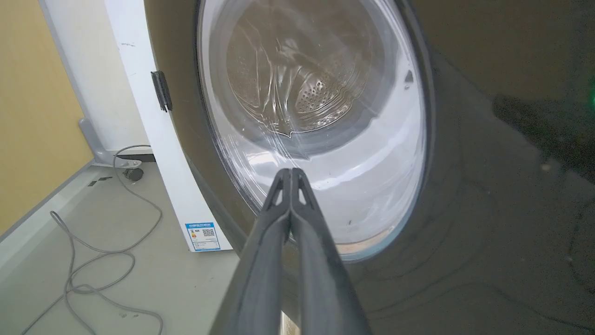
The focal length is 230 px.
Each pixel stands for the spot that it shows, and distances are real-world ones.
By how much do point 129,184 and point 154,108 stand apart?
2.319 ft

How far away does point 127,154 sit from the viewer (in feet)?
3.32

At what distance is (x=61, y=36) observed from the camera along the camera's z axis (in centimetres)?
74.0

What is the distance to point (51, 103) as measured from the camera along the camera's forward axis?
29.45 inches

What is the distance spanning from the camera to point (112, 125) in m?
0.94

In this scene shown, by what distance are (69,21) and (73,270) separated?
2.621 feet

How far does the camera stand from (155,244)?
68.1 centimetres

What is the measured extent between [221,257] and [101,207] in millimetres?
548

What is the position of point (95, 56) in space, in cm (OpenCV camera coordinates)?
(-71.9, -37.9, 79.0)

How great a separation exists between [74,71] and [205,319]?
98.1cm

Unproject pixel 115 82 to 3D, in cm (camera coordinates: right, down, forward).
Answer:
(-68.3, -30.3, 84.8)

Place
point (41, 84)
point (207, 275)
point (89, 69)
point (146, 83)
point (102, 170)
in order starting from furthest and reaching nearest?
point (102, 170) → point (89, 69) → point (41, 84) → point (207, 275) → point (146, 83)

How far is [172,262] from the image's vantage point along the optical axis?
2.065 feet

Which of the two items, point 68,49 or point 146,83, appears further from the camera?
point 68,49

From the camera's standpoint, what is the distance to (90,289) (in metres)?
0.56

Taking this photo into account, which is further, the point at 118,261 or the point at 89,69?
the point at 89,69

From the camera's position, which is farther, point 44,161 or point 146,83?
point 44,161

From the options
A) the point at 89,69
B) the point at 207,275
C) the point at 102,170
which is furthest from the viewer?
the point at 102,170

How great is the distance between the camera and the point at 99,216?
77.8 cm

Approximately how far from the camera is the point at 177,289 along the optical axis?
0.57 metres

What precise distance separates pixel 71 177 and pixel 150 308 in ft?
2.17

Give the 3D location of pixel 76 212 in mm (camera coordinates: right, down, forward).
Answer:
(-796, 189, 797)

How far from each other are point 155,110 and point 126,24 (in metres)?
0.13
